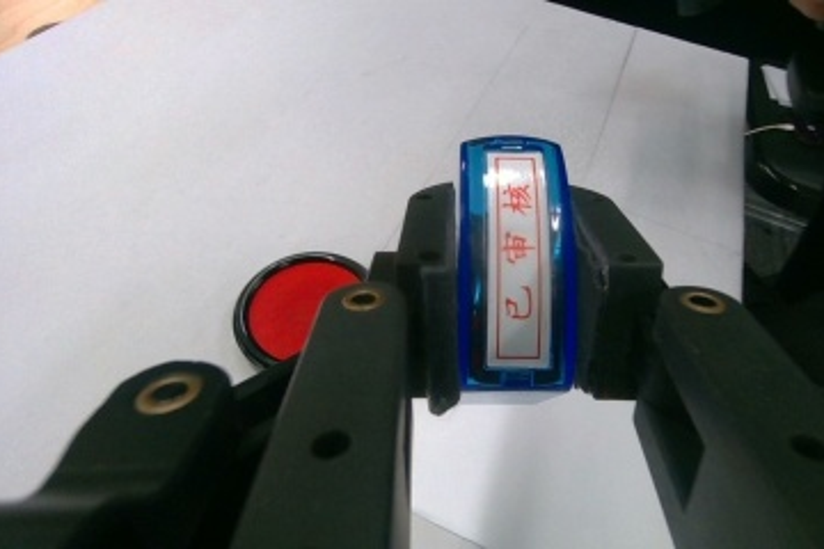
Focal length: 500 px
**Question:** How far does the blue translucent plastic stamp extend at its longest? Answer in millimeters. A rough figure will do. Tell me briefly.
**Answer:** I'd guess 43 mm.

**Question:** To grasp the blue translucent plastic stamp, what opening width is needed? Answer in millimeters. A rough figure will do. Tell me briefly.
**Answer:** roughly 19 mm

**Question:** From where this photo was taken, how far away is the blue translucent plastic stamp? Answer in millimeters. A rough figure will do. Tell me briefly.
**Answer:** About 79 mm from the camera.

